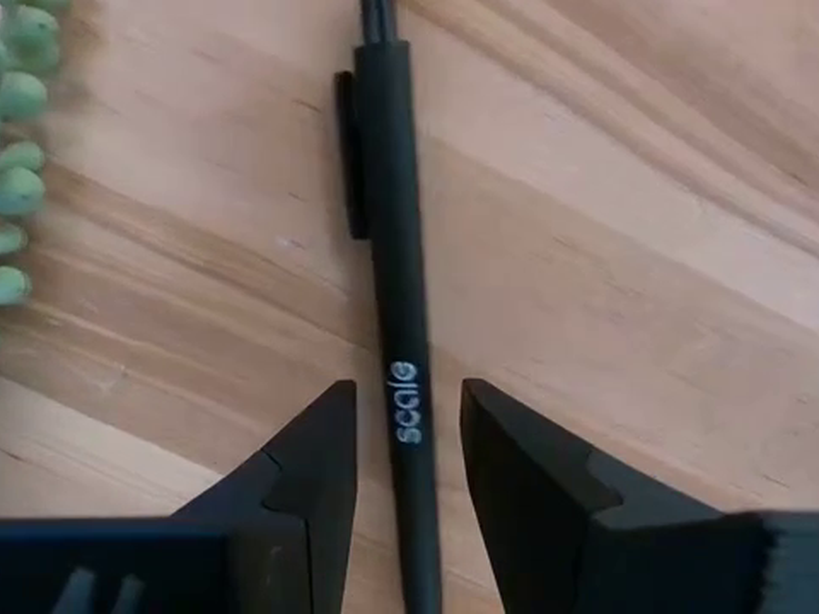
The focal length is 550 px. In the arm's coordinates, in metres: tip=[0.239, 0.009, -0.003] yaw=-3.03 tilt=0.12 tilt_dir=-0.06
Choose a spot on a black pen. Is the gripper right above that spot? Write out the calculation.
Black pen: pixel (374, 87)
Spot straight below the gripper: (417, 400)
Gap right in the picture ~ -0.010 m
Gap up in the picture ~ 0.058 m
Picture right, in the arm's axes = (cos(yaw), sin(yaw)) = (cos(-3.03), sin(-3.03)) = (-0.994, -0.111)
Picture up, in the arm's axes = (-sin(yaw), cos(yaw)) = (0.111, -0.994)
Move = gap right * picture right + gap up * picture up = -0.010 * (-0.994, -0.111) + 0.058 * (0.111, -0.994) = (0.016, -0.057) m
Target = tip + move = (0.239, 0.009) + (0.016, -0.057) = (0.255, -0.048) m
Distance to move = sqrt(0.016**2 + (-0.057)**2) = 0.059 m
Lined up (within 0.02 m)? 0.059 >= 0.02, so no
